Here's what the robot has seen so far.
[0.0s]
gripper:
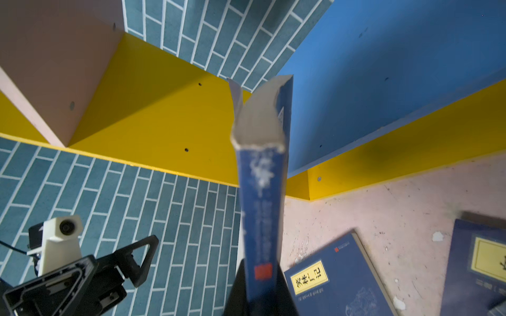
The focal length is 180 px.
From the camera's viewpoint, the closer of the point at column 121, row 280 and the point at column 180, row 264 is the point at column 121, row 280.
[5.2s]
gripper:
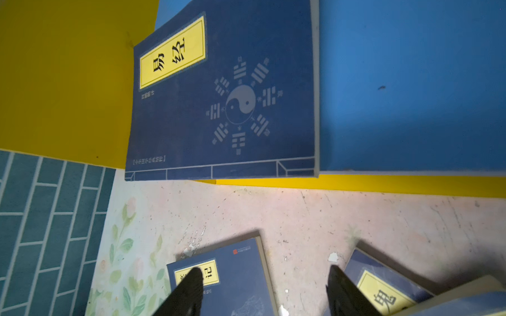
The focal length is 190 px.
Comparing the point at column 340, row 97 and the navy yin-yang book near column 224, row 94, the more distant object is the navy yin-yang book near column 224, row 94.
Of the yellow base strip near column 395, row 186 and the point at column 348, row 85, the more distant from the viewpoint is the yellow base strip near column 395, row 186.
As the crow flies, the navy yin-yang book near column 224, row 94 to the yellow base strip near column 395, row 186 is 191 millimeters.
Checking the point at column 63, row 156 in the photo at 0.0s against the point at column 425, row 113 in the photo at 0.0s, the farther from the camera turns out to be the point at column 63, row 156 in the photo at 0.0s.
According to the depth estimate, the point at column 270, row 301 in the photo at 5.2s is 228 millimeters from the camera.
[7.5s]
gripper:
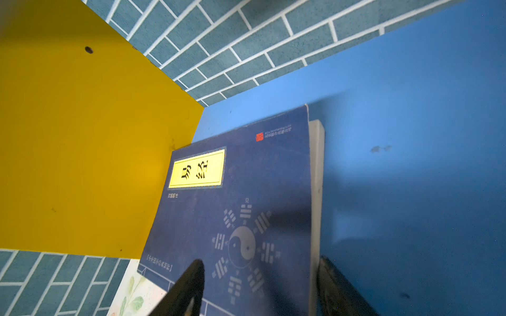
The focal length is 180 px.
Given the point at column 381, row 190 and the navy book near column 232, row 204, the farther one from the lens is the navy book near column 232, row 204.
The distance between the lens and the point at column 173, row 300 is 66 millimeters.
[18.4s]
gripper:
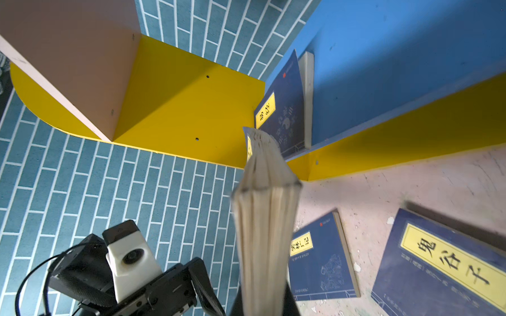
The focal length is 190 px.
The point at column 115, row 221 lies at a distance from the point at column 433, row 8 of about 855 millimeters.
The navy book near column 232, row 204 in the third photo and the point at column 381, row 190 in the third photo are 95 millimeters apart.
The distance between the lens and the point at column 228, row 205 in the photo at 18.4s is 802 millimeters.
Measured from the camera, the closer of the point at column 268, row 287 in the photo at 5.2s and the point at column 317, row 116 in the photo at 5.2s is the point at column 317, row 116 in the photo at 5.2s.
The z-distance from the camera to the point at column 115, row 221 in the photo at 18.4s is 665 millimeters.
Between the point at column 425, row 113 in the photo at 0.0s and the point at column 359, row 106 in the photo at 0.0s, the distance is 51 millimeters.
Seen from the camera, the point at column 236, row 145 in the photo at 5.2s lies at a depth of 125 millimeters.
